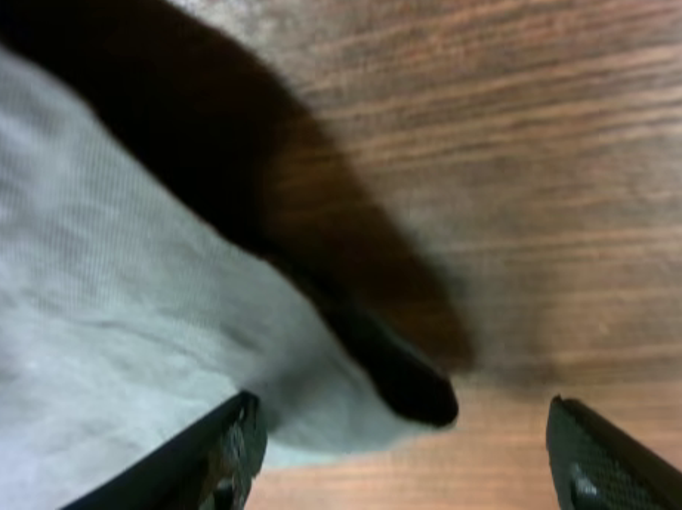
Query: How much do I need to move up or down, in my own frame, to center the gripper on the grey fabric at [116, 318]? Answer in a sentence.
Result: Jog 0.021 m up.
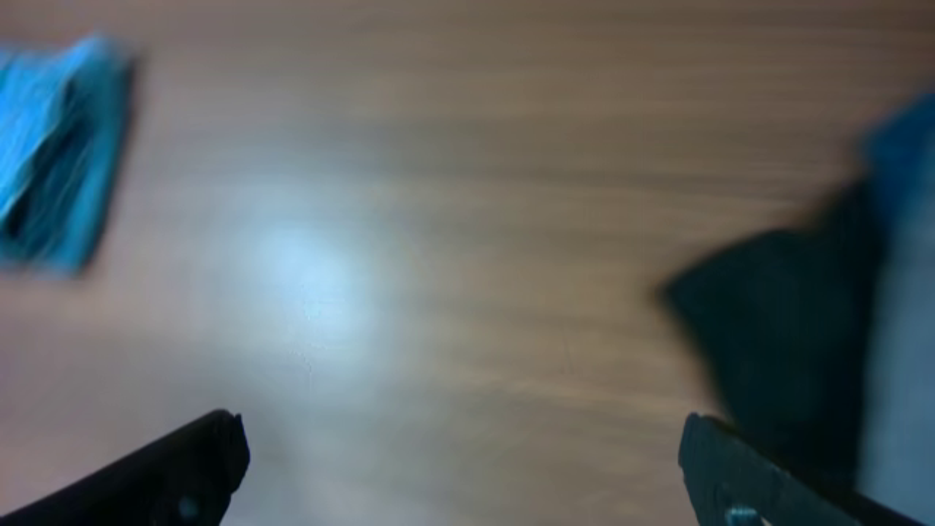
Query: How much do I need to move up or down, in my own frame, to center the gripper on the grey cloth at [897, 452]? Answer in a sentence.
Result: Jog 0.125 m down.
